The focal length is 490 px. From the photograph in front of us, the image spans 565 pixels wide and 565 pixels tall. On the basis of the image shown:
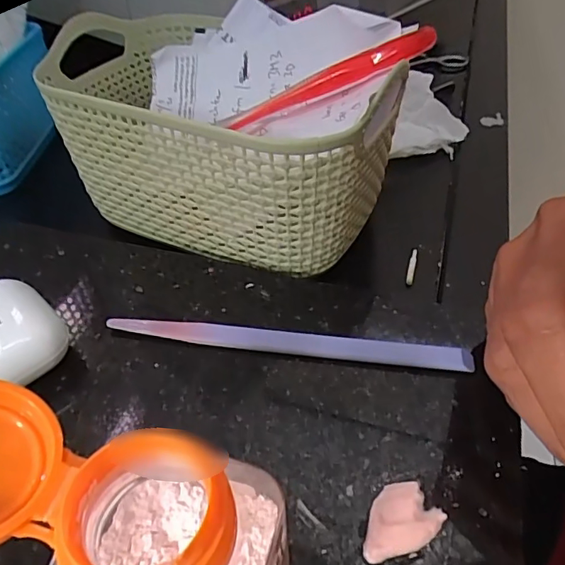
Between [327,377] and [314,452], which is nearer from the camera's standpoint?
[314,452]

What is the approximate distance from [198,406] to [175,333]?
3.4cm

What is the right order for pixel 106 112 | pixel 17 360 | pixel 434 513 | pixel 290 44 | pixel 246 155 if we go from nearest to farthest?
pixel 434 513 → pixel 17 360 → pixel 246 155 → pixel 106 112 → pixel 290 44

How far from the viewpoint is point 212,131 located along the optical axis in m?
0.19

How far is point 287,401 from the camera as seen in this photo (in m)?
0.17

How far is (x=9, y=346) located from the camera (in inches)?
6.66

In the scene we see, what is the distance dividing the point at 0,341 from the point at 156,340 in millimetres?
53

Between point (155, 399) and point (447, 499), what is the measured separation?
102mm

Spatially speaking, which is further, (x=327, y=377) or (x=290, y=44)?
(x=290, y=44)

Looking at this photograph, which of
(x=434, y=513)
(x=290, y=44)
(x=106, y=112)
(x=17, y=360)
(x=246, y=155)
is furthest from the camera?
(x=290, y=44)

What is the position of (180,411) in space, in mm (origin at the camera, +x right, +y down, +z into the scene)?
(-36, 45, 173)

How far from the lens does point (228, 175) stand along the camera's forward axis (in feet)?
0.67

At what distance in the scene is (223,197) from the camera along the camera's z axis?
0.21m

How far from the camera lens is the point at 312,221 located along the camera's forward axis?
21.0 centimetres

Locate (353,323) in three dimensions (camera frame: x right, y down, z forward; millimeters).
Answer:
(29, 17, 200)

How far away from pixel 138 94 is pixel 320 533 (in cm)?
27.2

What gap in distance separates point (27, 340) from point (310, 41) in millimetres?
197

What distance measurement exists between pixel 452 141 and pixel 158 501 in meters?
0.29

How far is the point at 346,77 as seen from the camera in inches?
8.82

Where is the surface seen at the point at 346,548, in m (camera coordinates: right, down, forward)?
(0.018, 0.075, 0.138)

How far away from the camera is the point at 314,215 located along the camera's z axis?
208 mm

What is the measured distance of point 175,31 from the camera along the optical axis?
0.30 m

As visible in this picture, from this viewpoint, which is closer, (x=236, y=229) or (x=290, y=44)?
(x=236, y=229)
